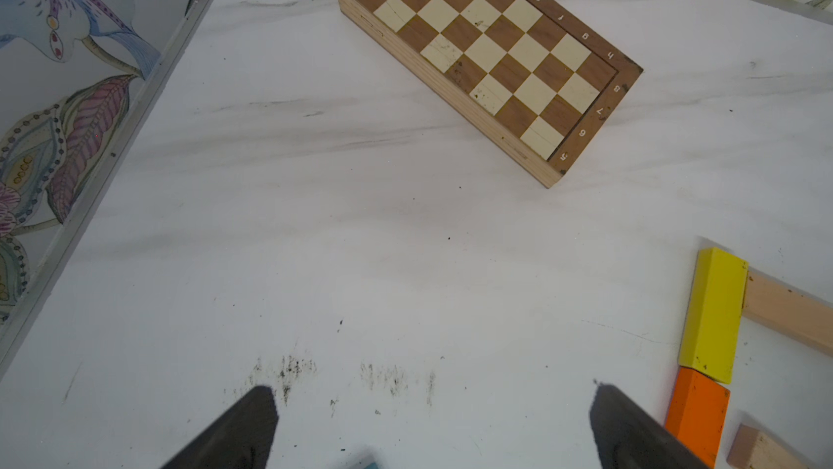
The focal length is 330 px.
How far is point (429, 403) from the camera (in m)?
0.229
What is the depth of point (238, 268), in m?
0.242
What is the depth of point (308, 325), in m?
0.236
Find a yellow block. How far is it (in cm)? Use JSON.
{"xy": [714, 310], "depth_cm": 24.5}
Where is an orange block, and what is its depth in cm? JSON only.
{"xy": [701, 397], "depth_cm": 23.0}
